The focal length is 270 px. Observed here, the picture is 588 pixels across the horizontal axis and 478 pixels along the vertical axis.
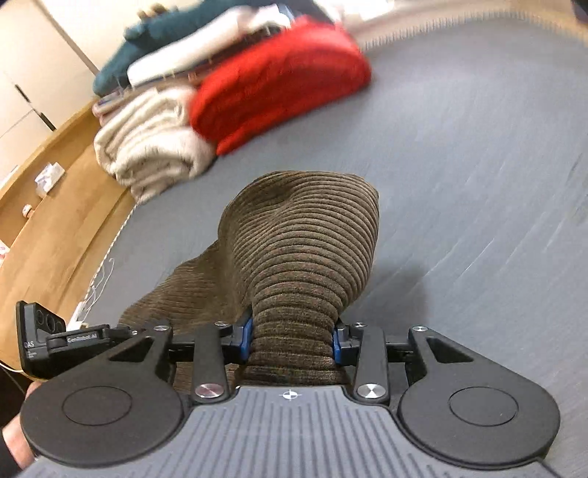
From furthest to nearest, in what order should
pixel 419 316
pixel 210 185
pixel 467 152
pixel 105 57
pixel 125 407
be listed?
pixel 105 57, pixel 210 185, pixel 467 152, pixel 419 316, pixel 125 407

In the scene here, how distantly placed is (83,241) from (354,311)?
128.4 cm

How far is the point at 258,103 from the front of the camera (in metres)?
0.762

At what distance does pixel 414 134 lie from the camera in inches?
17.39

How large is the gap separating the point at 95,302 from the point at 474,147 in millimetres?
1275

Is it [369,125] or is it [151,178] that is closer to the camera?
[369,125]

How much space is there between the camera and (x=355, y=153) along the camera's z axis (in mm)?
504

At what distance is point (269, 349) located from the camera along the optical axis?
0.099m

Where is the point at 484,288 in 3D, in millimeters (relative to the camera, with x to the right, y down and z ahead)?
(197, 39, 236)

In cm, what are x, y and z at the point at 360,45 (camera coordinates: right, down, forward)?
(29.8, -93.7, 98.1)

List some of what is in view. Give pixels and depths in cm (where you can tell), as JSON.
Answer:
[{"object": "dark teal garment", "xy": [154, 40], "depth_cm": 79.3}, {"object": "brown ribbed corduroy pants", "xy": [301, 250]}, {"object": "wooden floor", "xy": [63, 206], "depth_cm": 92.1}, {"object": "cream fleecy blanket", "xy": [151, 147], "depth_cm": 90.5}, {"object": "thick red knitted garment", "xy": [279, 77], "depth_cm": 67.2}]

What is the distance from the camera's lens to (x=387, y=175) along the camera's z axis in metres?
0.419

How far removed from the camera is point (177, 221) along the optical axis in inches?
31.88

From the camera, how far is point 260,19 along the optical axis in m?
0.669

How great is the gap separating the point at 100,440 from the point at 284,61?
81.5 cm

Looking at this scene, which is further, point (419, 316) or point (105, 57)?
point (105, 57)

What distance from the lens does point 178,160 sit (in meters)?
0.954

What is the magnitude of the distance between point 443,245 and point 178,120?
0.961 metres
